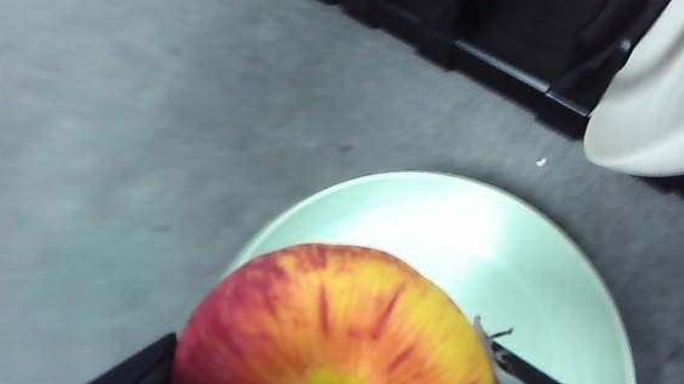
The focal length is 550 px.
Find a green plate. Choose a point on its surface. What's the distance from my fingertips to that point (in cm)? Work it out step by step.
Where the fingertips would meet: pixel (329, 349), depth ≈ 13.4 cm
Green plate: pixel (512, 269), depth ≈ 27.3 cm
Forward = object depth - fingertip depth = 27.3 - 13.4 = 13.9 cm
Right of the fingertips ≈ 9.0 cm
Down from the fingertips ≈ -1.3 cm
Total distance = sqrt(forward^2 + right^2 + down^2) = sqrt(13.9^2 + 9.0^2 + (-1.3)^2) = 16.6 cm
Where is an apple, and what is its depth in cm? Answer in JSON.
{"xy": [329, 369], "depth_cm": 10.3}
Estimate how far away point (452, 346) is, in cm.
10.6
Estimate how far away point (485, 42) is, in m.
0.299
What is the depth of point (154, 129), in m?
0.352
